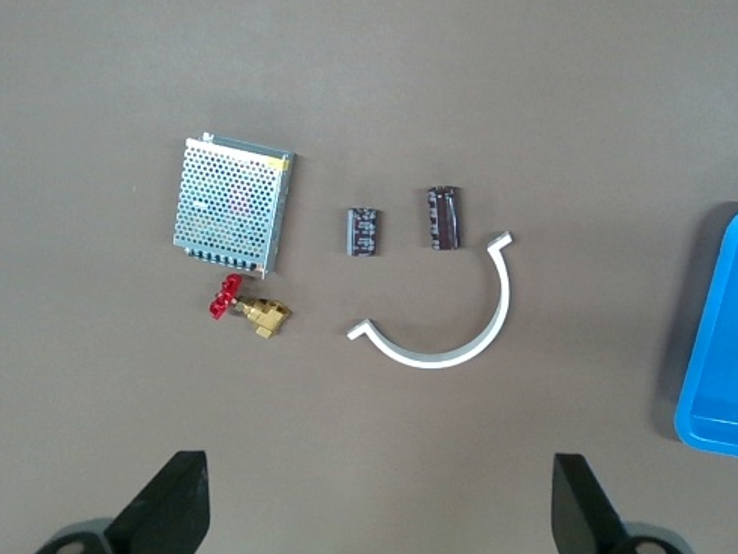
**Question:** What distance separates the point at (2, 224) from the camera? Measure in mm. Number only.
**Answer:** 673

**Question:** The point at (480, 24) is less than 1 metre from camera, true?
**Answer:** Yes

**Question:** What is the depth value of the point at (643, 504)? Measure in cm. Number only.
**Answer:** 64.4

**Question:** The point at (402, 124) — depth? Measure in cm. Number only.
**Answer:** 58.7

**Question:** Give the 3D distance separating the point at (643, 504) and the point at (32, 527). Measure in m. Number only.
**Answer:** 0.738

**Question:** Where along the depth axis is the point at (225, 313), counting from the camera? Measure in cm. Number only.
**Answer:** 66.1

